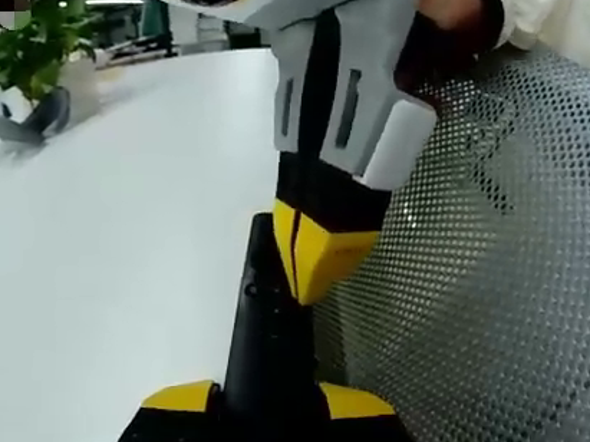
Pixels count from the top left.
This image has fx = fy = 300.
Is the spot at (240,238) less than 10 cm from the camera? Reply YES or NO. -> NO
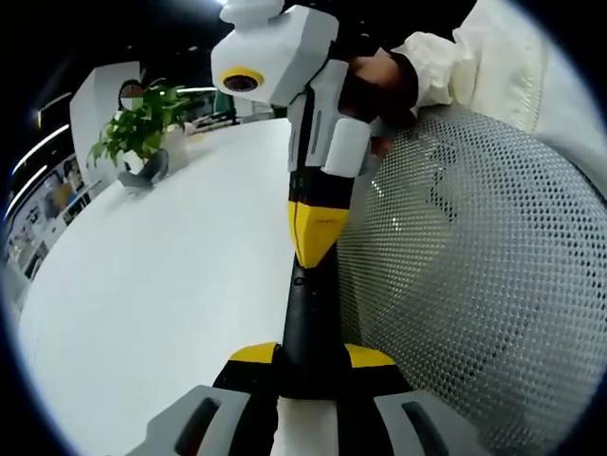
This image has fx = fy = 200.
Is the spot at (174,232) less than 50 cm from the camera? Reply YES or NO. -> YES
